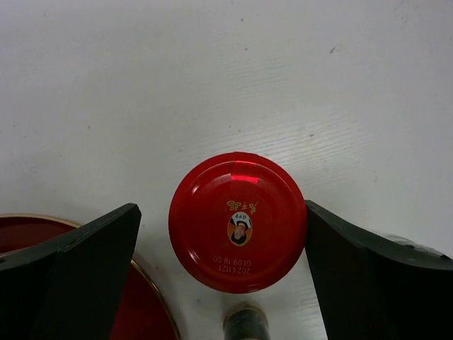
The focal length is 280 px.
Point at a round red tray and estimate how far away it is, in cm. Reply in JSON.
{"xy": [144, 316], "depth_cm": 25.1}
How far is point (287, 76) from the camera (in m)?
0.277
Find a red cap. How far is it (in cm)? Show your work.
Position in the image: (238, 216)
Endpoints: (237, 152), (237, 292)
Apparent size = 292 - 152 = 140 px
True size ≈ 6.5 cm
Depth = focal length × true size / apparent size = 280 × 6.5 / 140 = 13.0 cm
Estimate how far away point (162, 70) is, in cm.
27.8
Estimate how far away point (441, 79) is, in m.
0.277
